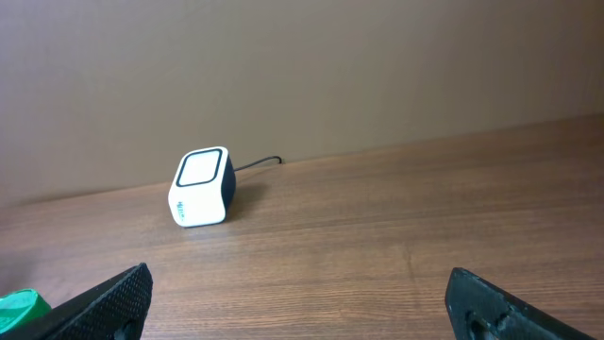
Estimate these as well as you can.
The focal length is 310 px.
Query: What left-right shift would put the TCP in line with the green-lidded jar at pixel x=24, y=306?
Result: 0.257 metres left
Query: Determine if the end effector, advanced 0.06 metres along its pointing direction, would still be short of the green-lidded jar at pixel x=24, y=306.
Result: yes
